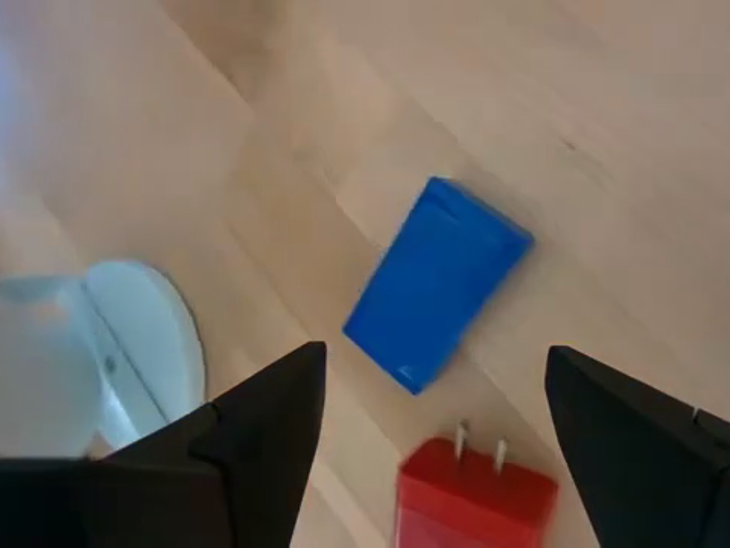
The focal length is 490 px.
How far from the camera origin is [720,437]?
0.063 metres

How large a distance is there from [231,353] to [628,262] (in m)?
0.168

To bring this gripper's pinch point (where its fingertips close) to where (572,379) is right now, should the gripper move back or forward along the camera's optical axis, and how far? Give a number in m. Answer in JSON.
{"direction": "back", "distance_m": 0.018}

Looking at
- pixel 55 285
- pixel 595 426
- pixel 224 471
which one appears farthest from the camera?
pixel 55 285

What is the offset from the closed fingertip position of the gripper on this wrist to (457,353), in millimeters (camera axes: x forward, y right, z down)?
(57, 16, 7)

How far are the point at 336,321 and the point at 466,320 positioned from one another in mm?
61

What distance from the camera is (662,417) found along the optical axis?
68 mm

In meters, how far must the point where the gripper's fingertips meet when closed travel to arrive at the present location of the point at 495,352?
0.057

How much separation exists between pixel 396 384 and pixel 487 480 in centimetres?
4.7

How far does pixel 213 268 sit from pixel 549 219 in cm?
14.9

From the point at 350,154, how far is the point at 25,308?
0.541 feet

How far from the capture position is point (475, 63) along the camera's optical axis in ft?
0.498

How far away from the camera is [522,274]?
0.496 feet

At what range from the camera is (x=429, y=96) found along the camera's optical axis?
0.529 ft

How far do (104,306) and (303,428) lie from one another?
0.687 ft

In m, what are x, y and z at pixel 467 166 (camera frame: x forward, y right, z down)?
(0.157, 0.033, -0.034)

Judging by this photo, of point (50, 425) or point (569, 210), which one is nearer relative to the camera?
point (569, 210)

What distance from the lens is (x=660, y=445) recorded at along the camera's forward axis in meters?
0.065

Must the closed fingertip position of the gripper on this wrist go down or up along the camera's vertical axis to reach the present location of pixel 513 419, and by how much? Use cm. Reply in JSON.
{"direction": "down", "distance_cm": 2.7}

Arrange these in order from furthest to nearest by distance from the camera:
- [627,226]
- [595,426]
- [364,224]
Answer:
[364,224]
[627,226]
[595,426]

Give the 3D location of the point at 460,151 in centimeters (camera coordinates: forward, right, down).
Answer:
(15.8, 3.1, -3.9)

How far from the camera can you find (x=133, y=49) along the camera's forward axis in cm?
23.9

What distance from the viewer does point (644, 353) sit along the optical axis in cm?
13.5

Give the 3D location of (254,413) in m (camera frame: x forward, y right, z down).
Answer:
(0.072, -0.016, 0.020)

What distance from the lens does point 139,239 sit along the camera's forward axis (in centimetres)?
25.4

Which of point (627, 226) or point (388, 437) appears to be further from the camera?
point (388, 437)

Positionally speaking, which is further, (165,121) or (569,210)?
(165,121)
